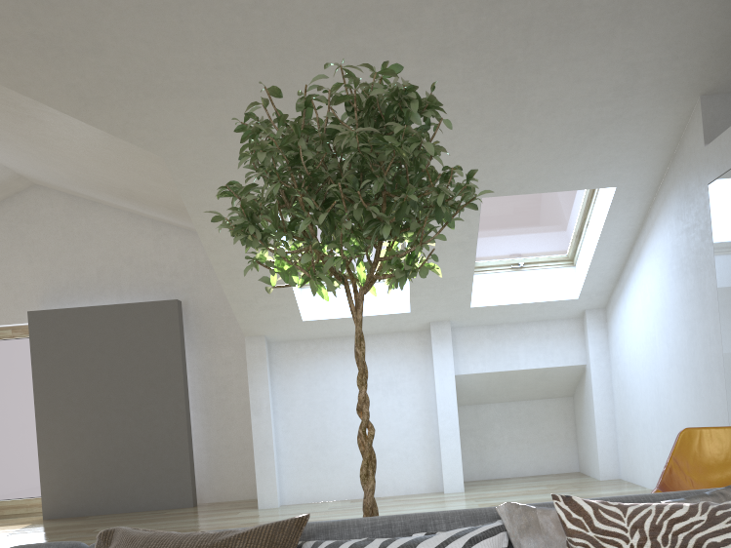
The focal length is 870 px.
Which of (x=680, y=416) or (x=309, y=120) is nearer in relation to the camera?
(x=309, y=120)

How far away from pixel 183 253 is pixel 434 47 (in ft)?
17.1

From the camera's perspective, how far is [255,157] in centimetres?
249

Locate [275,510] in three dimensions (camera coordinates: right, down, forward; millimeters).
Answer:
(-872, 2280, 8215)

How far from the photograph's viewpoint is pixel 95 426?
30.5 feet

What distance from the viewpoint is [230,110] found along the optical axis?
229 inches

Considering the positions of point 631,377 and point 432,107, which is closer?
point 432,107

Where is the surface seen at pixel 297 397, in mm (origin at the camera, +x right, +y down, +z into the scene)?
(-693, 1250, 8743)

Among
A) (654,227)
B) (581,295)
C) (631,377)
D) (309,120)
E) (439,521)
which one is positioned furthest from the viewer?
(581,295)

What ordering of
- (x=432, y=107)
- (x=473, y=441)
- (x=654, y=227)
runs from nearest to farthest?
(x=432, y=107), (x=654, y=227), (x=473, y=441)

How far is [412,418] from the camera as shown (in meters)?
8.67

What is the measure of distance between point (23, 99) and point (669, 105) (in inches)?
166

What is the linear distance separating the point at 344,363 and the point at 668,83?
4298 millimetres

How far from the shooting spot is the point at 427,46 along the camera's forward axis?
5.40m

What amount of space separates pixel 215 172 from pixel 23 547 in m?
4.38

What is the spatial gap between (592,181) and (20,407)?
22.5 feet

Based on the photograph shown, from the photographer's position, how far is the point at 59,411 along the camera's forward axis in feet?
30.7

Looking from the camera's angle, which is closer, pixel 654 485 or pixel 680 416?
pixel 680 416

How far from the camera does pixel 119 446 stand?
30.4 ft

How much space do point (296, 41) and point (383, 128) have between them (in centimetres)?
296

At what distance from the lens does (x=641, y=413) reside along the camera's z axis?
24.7ft

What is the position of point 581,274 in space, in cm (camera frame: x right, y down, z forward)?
(205, 0, 819)

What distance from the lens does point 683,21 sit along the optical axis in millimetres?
5324
